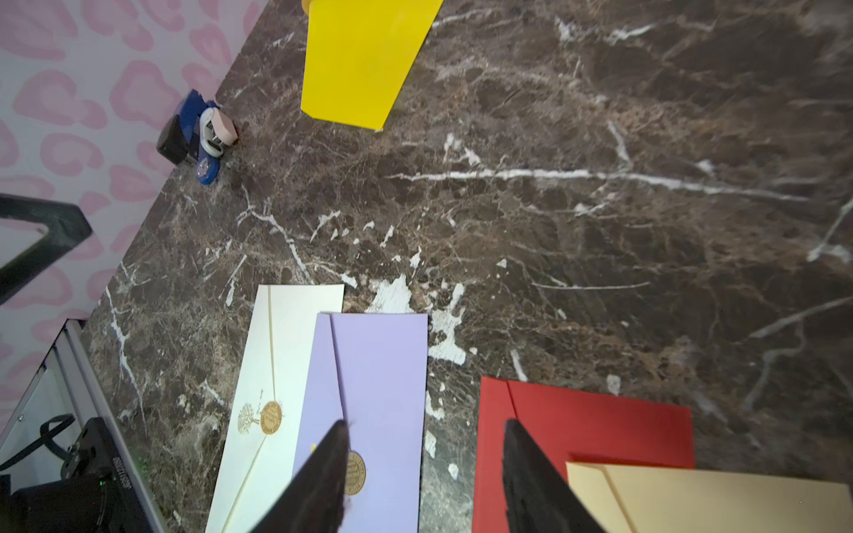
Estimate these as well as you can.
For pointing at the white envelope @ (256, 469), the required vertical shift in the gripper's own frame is down.
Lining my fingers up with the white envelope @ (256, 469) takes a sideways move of 14.6 cm left.
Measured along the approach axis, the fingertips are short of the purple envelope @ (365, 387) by 10.9 cm.
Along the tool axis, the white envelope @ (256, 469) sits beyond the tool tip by 9.4 cm.
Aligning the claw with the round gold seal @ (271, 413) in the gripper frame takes 13.7 cm left and 13.9 cm down.
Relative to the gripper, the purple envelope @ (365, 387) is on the left.
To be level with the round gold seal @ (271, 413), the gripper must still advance 12.0 cm.
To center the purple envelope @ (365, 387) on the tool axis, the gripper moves 4.7 cm left and 9.7 cm down.
